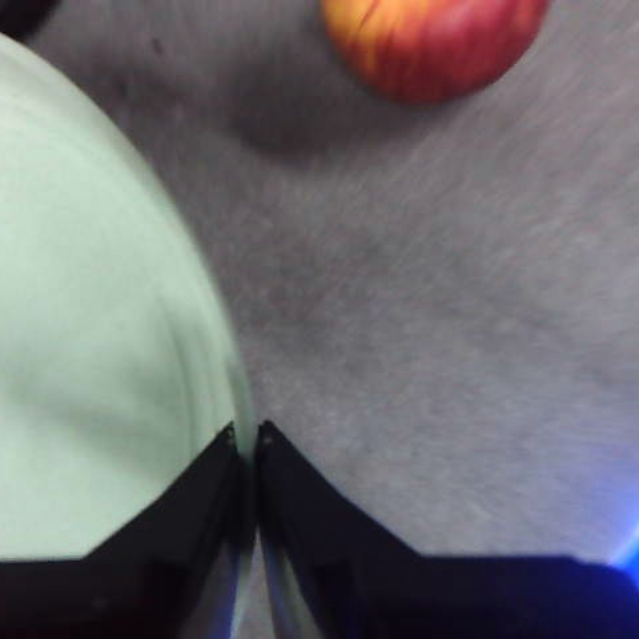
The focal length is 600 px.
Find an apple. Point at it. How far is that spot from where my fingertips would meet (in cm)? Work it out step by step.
Where the fingertips would meet: pixel (254, 465), depth ≈ 12.3 cm
Apple: pixel (421, 49), depth ≈ 18.0 cm
Forward = object depth - fingertip depth = 18.0 - 12.3 = 5.7 cm
Right of the fingertips ≈ 5.0 cm
Down from the fingertips ≈ -11.0 cm
Total distance = sqrt(forward^2 + right^2 + down^2) = sqrt(5.7^2 + 5.0^2 + (-11.0)^2) = 13.4 cm
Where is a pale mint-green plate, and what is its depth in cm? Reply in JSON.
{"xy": [28, 360], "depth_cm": 16.3}
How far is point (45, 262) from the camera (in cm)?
15.1
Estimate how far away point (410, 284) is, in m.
0.217
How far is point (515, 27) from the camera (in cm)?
17.5
